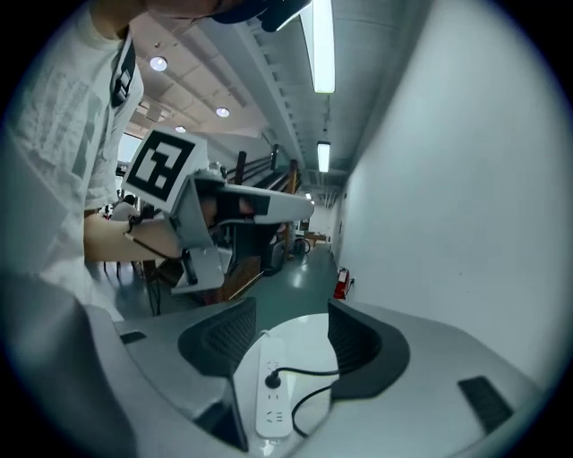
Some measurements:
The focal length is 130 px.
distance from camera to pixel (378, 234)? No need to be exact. Looks like 107 centimeters.
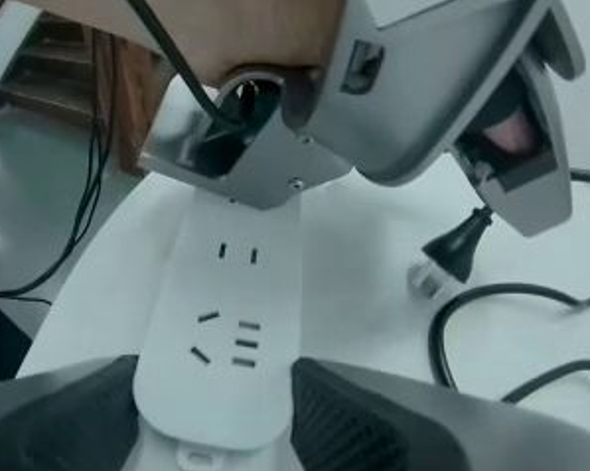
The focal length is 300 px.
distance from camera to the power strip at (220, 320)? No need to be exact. Looks like 10 centimeters.
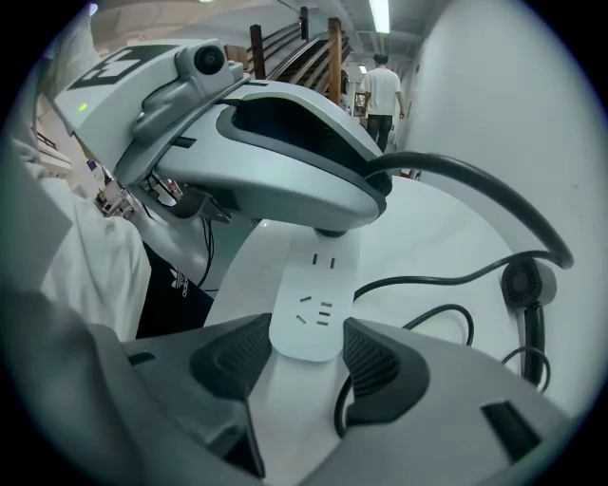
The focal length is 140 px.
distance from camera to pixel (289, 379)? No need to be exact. Looks like 9 centimeters.
